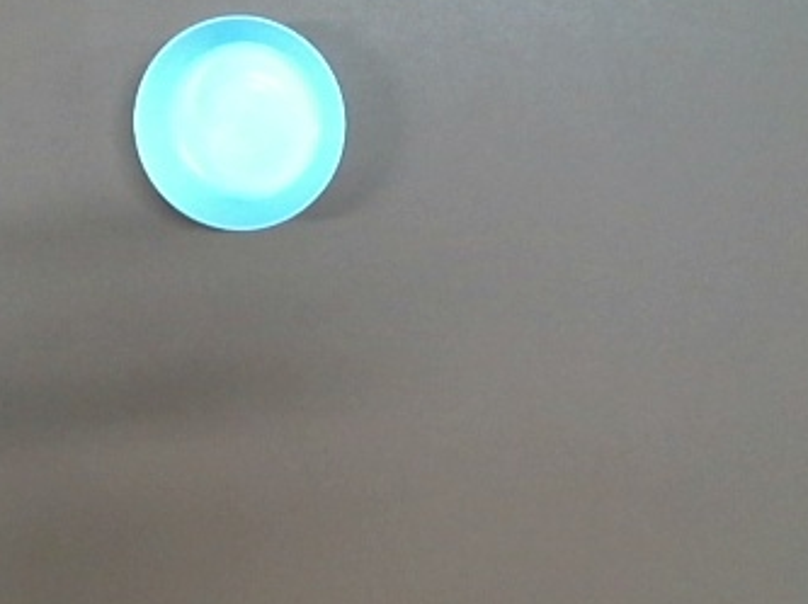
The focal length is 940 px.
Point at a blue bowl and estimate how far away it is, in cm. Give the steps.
Location: (241, 112)
Endpoints: (239, 15), (239, 229)
Span in the image = 229 - 15 = 214 px
Physical span: about 12.3 cm
Depth = focal length * physical span / span in the image = 940 * 12.3 / 214 = 54.0 cm
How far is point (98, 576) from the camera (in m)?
0.65
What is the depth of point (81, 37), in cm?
56.3
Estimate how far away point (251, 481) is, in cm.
63.3
